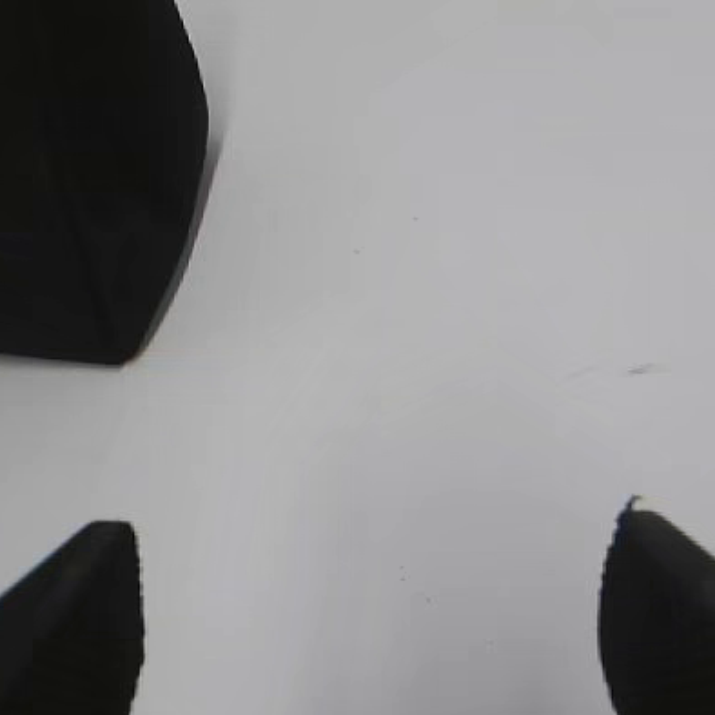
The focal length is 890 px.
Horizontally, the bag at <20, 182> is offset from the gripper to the left.
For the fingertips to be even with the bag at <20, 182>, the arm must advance twenty-four centimetres.
